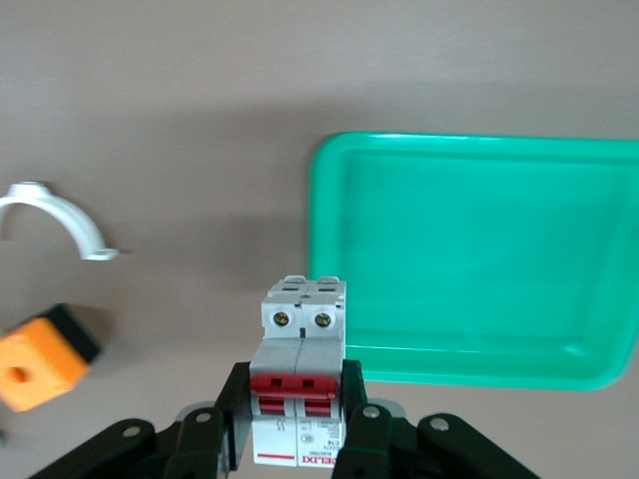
Please report the distance between the lens and the green tray @ column 479, row 249. Answer in millimetres. Just the number.
391
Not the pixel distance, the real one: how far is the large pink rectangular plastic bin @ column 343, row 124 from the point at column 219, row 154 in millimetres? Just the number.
not in the image
